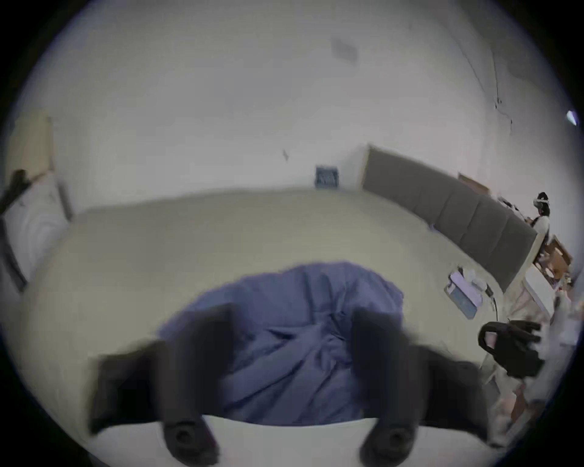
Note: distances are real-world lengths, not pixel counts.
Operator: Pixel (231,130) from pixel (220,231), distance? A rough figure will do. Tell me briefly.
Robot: Approximately 60 cm.
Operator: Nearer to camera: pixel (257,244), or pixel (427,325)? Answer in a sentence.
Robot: The nearer one is pixel (427,325).
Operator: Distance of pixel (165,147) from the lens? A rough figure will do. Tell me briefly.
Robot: Depth: 67 cm.
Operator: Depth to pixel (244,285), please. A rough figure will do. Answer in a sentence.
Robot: The camera is 34 cm from pixel (244,285).
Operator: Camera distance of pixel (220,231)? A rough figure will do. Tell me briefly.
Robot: 54 cm.
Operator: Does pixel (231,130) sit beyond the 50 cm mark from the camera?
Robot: Yep
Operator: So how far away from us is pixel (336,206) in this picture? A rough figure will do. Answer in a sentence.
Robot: Its depth is about 82 cm.
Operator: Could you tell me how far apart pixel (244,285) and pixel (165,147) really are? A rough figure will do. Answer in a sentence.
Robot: I get 87 cm.
